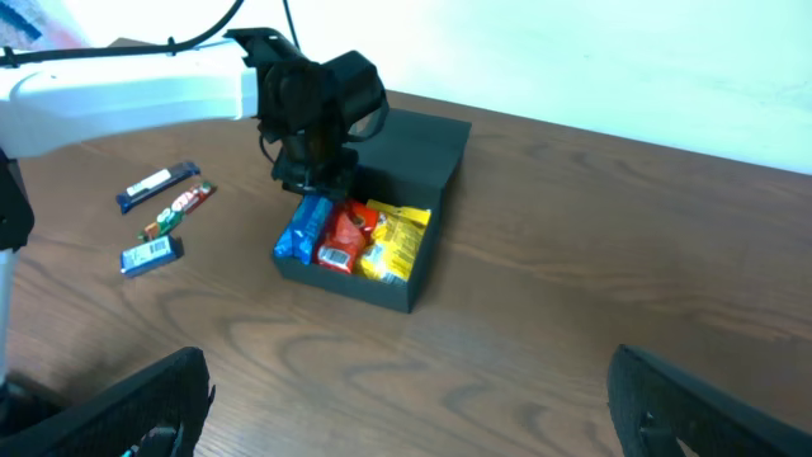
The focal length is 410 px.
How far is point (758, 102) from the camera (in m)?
0.670
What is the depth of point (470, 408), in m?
0.517
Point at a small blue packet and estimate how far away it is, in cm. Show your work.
Pixel: (297, 241)
Edges: (291, 223), (319, 234)
Apparent span = √((319 − 291)² + (234 − 223)²) = 30 px
Real span ≈ 4.3 cm
Distance from the camera = focal length × real span ÷ apparent span = 410 × 4.3 ÷ 30 = 58.8 cm
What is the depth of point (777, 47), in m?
0.608
